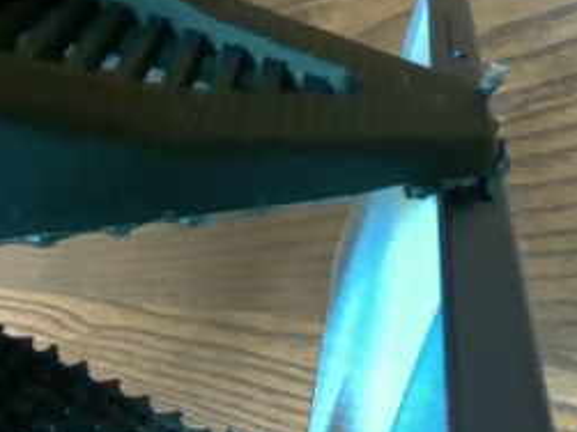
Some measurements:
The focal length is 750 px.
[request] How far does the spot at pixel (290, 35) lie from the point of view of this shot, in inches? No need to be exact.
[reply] 3 in
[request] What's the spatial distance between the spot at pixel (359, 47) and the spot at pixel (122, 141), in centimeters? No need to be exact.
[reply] 4 cm
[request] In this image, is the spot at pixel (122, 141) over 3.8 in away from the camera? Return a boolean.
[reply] false
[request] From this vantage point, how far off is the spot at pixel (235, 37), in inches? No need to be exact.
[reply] 3 in
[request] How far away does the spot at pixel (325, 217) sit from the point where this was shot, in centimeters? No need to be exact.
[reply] 28 cm
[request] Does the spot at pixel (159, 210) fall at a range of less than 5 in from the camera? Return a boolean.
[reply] true
